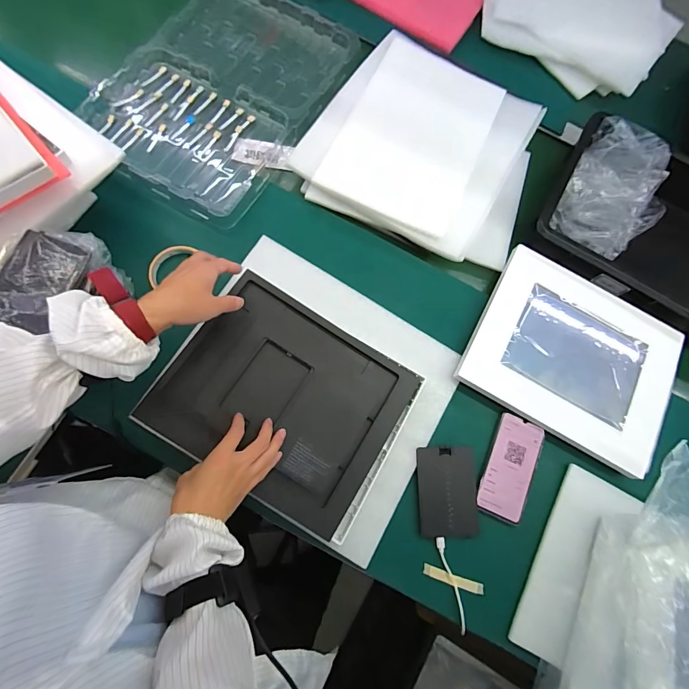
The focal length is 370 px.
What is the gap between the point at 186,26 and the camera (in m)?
0.677

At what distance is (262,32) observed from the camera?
0.743m

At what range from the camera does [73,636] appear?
0.255m

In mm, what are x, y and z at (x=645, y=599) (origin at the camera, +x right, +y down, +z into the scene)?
(349, 296, 431)

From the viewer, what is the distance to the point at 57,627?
247mm

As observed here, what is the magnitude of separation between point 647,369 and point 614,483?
0.180 metres

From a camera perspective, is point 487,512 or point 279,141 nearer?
point 487,512

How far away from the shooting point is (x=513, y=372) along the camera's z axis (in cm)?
55.2

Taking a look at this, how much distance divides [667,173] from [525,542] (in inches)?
26.41

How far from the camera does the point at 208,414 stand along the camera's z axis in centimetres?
49.0

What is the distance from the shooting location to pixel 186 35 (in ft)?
2.214

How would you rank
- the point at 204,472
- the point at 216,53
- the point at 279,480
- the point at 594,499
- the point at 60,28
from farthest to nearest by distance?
1. the point at 60,28
2. the point at 216,53
3. the point at 594,499
4. the point at 279,480
5. the point at 204,472

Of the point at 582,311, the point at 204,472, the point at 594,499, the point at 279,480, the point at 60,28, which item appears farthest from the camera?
the point at 60,28

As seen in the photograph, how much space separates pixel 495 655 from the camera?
28.93 inches

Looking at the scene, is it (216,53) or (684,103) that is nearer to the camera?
(216,53)

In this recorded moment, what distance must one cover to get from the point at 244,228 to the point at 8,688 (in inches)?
21.43

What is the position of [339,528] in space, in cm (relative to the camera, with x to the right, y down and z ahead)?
(-0.7, 24.4, 49.4)

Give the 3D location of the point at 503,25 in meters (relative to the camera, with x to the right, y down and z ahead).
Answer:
(0.302, -0.606, 0.707)

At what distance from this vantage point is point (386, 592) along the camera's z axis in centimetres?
117.6

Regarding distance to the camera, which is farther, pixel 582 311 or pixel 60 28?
pixel 60 28

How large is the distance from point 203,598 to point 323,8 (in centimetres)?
95.8

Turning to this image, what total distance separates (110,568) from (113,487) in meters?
0.137

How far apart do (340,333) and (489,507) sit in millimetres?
323
